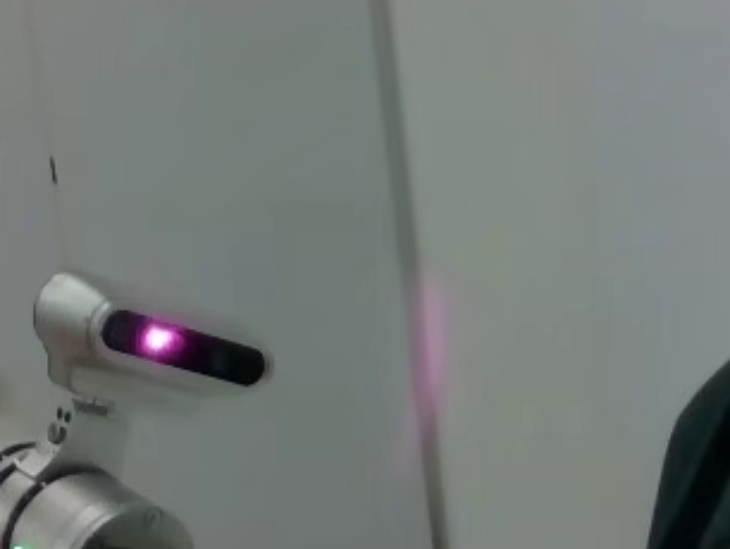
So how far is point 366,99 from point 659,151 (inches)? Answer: 23.4 inches
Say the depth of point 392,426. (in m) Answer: 1.609 meters
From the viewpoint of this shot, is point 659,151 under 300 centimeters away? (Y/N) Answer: Y
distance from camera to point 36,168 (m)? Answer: 1.554 meters
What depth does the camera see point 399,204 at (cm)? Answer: 161.2 centimeters
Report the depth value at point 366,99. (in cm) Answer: 161.4 centimeters
